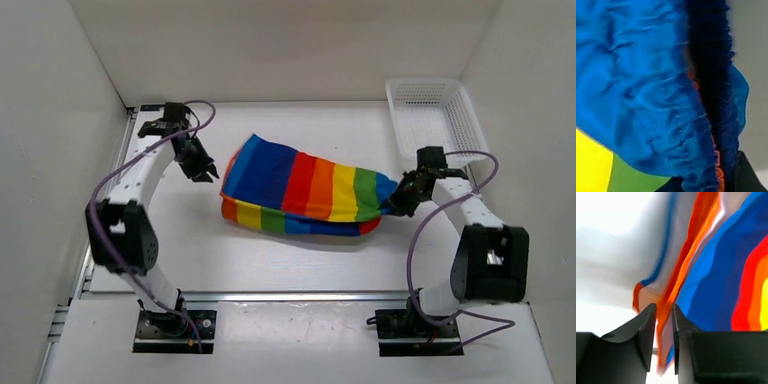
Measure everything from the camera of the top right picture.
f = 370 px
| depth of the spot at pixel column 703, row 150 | 106 millimetres |
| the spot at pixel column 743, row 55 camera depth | 218 millimetres |
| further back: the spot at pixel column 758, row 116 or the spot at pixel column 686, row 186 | The spot at pixel column 758, row 116 |
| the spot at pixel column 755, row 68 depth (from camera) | 217 millimetres |
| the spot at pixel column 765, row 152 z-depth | 252 millimetres |
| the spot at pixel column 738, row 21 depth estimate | 206 millimetres |
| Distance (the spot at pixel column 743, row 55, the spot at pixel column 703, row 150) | 122 millimetres |
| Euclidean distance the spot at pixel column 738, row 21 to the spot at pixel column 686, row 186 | 129 millimetres |
